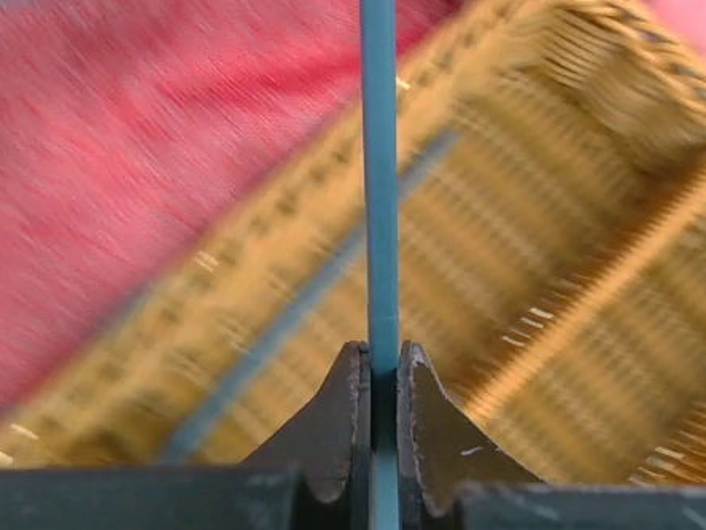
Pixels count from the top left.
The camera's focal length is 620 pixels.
Give the depth of the red cushion near (x=59, y=134) relative to the camera.
approximately 7.3 inches

Give the depth of point (x=298, y=2) relative to the camera.
approximately 8.7 inches

I need to know which of point (x=8, y=169) and point (x=593, y=171) is farther from the camera.
point (x=593, y=171)

Measure the straight-line distance from point (x=134, y=277) to the red cushion near (x=59, y=134).
approximately 1.9 inches

Find the distance between point (x=53, y=126) and the camera.
approximately 7.2 inches

